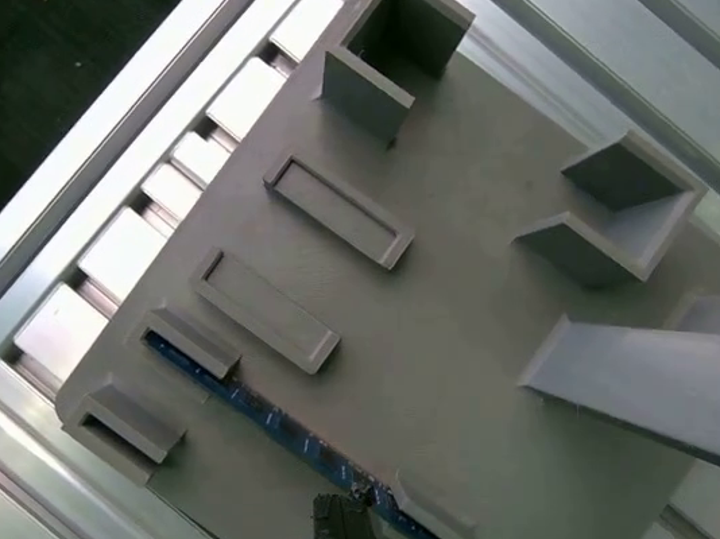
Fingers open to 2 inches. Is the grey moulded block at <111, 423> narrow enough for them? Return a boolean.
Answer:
true
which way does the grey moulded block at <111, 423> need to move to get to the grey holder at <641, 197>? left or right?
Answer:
right
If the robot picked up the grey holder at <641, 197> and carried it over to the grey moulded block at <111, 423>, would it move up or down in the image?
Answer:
down
